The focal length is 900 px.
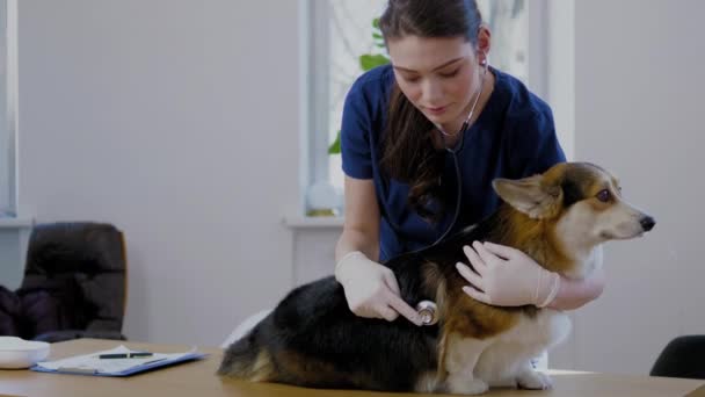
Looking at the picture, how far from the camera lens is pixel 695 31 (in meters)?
3.24

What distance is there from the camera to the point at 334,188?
4.04 meters

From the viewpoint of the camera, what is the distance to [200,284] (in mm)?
4113

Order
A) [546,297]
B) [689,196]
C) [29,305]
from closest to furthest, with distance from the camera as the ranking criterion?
[546,297] → [689,196] → [29,305]

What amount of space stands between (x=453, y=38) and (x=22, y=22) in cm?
346

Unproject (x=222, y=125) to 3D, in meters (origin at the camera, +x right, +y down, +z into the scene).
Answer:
(-0.59, -0.33, 4.06)

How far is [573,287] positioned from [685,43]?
2151 mm

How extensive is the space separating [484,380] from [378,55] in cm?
268

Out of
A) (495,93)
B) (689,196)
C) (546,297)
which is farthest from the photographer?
(689,196)

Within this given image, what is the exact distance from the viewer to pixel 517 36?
3.84 meters

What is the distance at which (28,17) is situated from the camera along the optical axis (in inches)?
173

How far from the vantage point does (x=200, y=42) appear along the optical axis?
13.4ft

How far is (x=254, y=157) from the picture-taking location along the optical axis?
4.01 meters

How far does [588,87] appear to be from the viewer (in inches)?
131

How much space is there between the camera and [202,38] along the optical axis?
4086 millimetres

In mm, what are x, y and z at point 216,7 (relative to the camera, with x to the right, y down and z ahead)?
(-617, -863, 4059)

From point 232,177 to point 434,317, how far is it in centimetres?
274

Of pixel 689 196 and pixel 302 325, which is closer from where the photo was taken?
pixel 302 325

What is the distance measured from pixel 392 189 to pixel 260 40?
2301mm

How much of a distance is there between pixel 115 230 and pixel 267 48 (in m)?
1.06

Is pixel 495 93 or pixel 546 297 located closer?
pixel 546 297

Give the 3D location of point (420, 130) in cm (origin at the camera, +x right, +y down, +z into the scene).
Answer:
(13, -13, 172)
